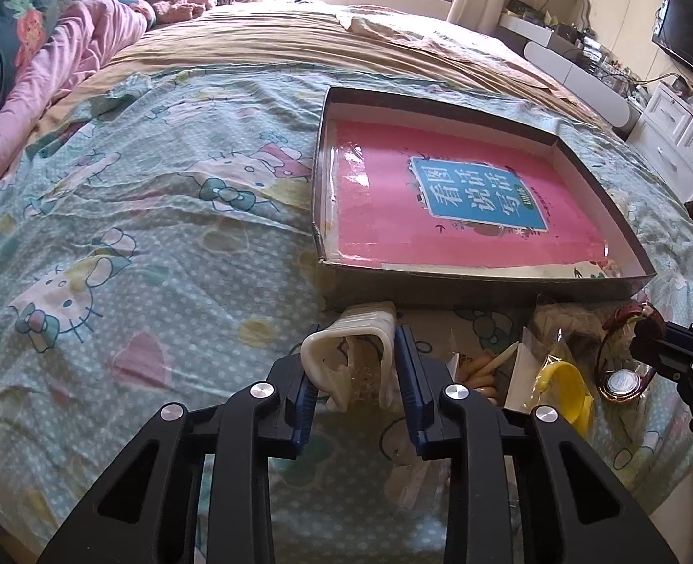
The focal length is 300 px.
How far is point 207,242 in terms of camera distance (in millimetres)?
173

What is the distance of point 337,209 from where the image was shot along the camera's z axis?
0.679ft

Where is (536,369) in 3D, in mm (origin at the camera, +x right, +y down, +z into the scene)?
(94, 45, 125)

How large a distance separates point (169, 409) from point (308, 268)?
121 mm

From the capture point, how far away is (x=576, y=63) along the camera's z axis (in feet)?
3.98

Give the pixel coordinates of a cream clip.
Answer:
[353, 342]

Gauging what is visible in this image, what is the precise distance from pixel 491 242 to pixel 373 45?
61.0 centimetres

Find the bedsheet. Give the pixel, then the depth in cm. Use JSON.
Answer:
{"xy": [138, 224], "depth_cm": 17.6}

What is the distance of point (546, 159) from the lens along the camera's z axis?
313 millimetres

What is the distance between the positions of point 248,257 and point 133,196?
0.416 ft

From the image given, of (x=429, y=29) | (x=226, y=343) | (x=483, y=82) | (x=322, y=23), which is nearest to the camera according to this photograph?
(x=226, y=343)

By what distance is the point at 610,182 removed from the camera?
1.033 feet

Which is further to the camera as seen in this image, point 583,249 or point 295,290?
point 583,249

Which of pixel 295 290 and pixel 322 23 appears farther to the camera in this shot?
pixel 322 23

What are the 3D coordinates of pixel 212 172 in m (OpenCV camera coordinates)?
(-0.105, -0.083, 0.206)

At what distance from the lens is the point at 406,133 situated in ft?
0.93

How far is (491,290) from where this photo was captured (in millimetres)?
149

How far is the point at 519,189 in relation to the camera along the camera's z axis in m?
0.25

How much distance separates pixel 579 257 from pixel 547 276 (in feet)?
0.21
